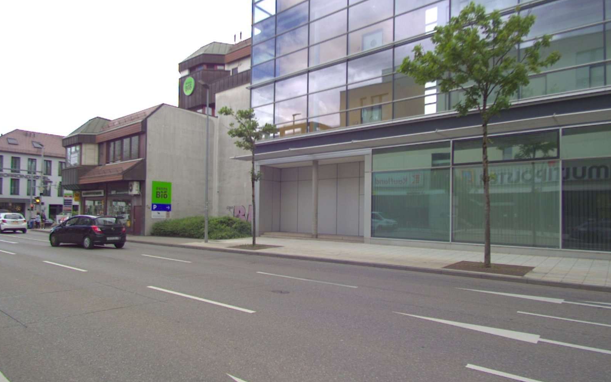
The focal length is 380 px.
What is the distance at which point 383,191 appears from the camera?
693 inches

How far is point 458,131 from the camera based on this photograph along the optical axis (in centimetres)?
1524

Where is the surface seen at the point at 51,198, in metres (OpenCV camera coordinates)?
(-40.26, 1.15, 58.25)

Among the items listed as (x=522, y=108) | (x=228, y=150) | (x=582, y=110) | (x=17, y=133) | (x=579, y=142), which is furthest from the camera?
(x=17, y=133)

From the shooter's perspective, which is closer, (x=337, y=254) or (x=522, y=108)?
(x=337, y=254)

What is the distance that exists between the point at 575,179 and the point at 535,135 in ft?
8.14

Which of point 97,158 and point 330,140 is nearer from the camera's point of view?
point 330,140

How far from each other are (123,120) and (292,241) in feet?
58.9

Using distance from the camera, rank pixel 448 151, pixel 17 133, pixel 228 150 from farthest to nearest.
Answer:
1. pixel 17 133
2. pixel 228 150
3. pixel 448 151

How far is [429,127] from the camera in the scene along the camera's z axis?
16283 millimetres

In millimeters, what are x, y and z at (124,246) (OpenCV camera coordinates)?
(-8069, 2405, 16533)

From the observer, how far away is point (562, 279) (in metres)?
8.94

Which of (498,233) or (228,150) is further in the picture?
(228,150)

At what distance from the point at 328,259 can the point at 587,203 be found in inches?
339

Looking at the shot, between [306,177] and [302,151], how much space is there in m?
2.64

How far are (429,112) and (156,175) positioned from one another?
18.3 metres

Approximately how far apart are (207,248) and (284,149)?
6.20 metres

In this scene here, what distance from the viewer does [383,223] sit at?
17505 millimetres

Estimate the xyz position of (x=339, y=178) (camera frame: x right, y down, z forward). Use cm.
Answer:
(187, -67, 2116)

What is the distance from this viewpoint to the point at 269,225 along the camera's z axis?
2317 cm

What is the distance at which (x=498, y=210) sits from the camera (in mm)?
14672

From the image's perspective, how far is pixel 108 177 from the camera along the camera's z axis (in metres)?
25.9

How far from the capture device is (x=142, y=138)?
2543cm
